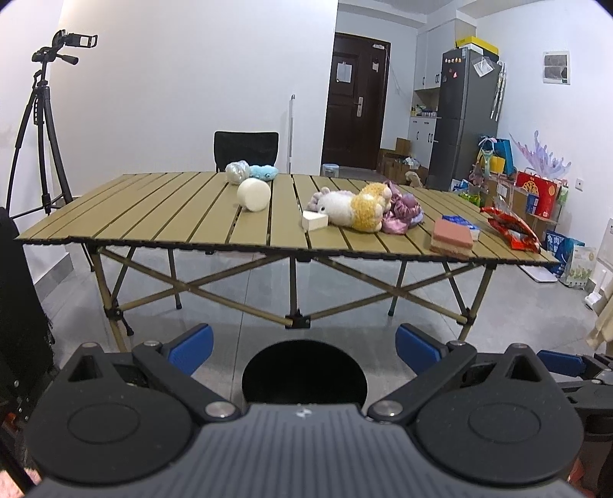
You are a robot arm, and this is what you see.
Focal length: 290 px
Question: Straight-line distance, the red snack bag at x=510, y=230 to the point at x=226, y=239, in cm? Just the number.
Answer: 58.8

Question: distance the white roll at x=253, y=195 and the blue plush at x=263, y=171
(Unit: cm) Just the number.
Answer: 26.4

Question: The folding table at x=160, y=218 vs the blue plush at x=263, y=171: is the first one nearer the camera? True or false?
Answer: True

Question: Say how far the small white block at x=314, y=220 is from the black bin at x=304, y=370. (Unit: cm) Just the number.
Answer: 31.9

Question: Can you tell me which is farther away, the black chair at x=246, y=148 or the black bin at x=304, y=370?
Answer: black chair

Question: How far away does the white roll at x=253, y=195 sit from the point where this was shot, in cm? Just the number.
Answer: 51.8

